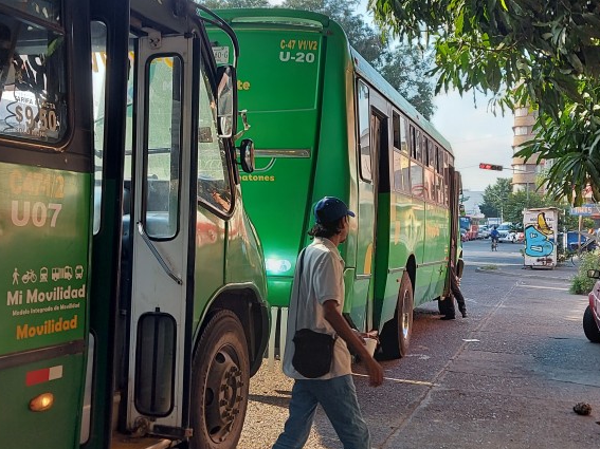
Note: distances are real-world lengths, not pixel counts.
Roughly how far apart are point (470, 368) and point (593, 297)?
3.03m

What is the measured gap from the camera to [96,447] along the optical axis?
3.69 metres

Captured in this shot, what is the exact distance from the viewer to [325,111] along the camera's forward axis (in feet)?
24.8

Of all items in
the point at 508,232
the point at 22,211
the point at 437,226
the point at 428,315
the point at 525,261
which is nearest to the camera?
the point at 22,211

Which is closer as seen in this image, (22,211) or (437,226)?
(22,211)

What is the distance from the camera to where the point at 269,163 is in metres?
7.69

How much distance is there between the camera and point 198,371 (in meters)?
4.64

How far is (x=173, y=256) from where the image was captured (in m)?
4.29

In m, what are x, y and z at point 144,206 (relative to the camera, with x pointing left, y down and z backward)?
(0.87, -0.10, -4.32)

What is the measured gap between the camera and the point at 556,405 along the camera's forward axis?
765 cm

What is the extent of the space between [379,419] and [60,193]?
427 centimetres

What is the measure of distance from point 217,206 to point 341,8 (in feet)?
86.9

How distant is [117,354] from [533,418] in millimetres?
4289

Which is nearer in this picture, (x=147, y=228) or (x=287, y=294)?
(x=147, y=228)

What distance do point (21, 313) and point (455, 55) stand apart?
15.5 feet

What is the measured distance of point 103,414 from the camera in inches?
146

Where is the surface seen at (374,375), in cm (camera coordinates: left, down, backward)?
(-38, 78, -400)

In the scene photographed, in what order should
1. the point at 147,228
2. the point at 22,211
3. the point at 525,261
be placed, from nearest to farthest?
the point at 22,211 < the point at 147,228 < the point at 525,261

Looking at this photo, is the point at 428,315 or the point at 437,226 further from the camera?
the point at 428,315

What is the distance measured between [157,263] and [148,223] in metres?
0.25

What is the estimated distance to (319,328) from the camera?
405 centimetres

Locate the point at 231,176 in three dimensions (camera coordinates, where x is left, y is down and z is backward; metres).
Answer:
(0.47, -0.32, -5.24)

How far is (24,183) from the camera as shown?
315 centimetres
